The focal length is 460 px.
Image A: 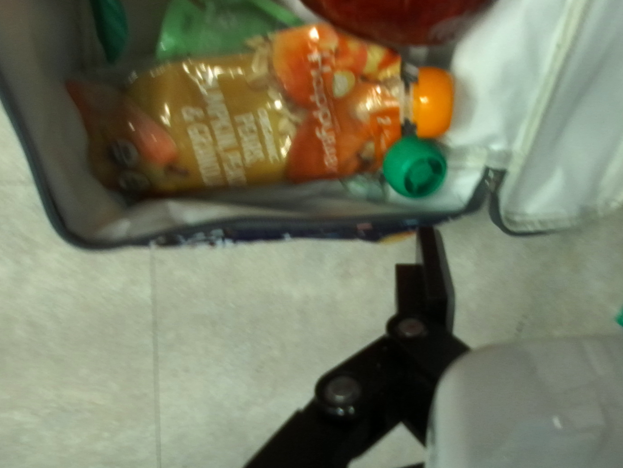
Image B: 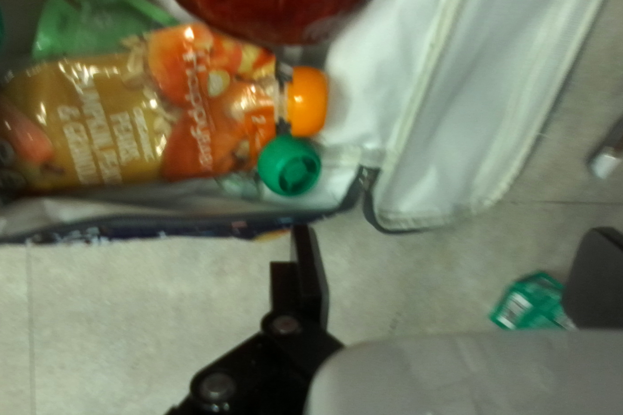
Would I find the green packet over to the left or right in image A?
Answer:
Left.
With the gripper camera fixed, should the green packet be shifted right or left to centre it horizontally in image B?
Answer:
Right.
